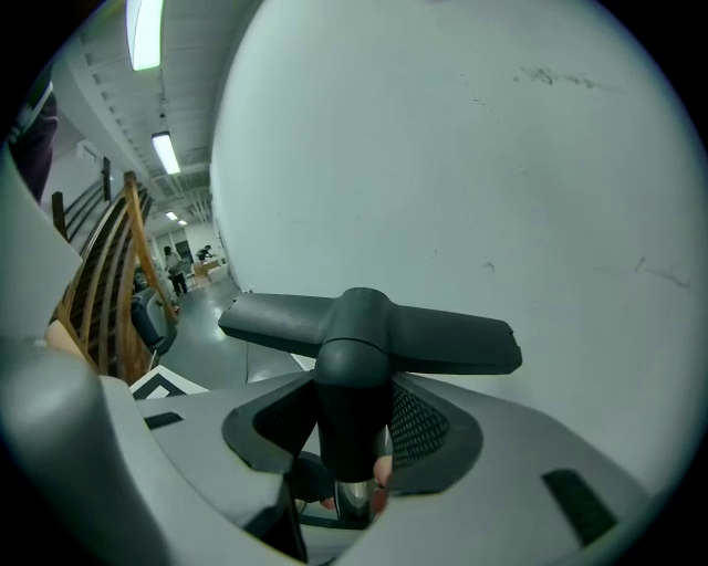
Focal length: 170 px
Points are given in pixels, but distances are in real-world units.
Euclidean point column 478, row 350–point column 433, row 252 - 4.7 inches.
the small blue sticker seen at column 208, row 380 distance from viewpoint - Not found.
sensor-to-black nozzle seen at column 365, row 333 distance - 3.7 inches.
